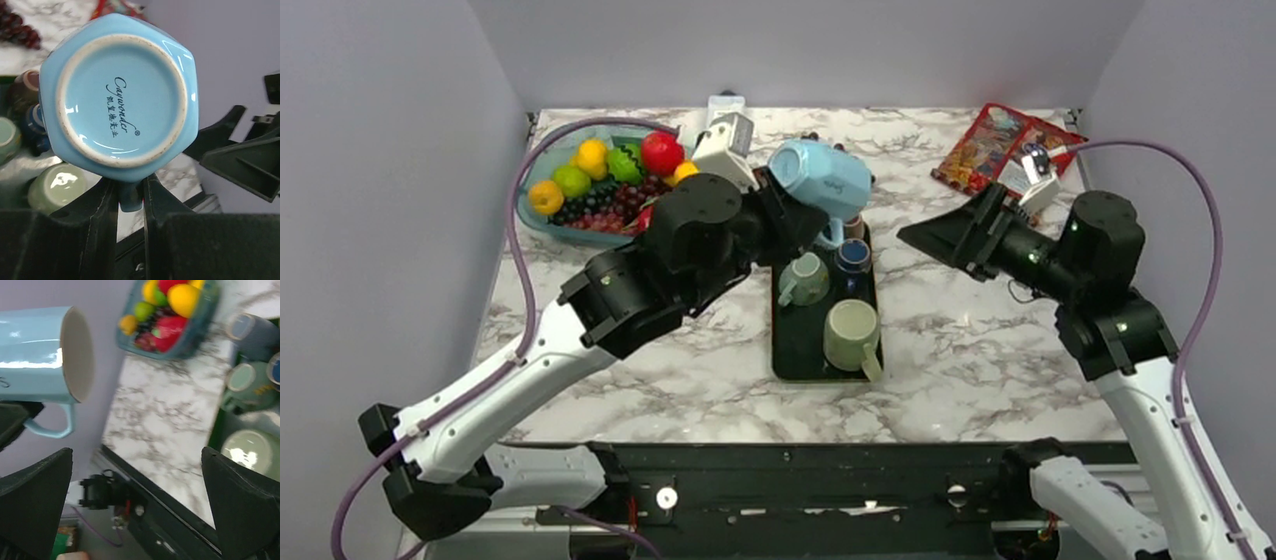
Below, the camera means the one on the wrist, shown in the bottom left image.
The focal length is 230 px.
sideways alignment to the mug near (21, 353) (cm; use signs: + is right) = -8
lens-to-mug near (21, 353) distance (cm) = 17
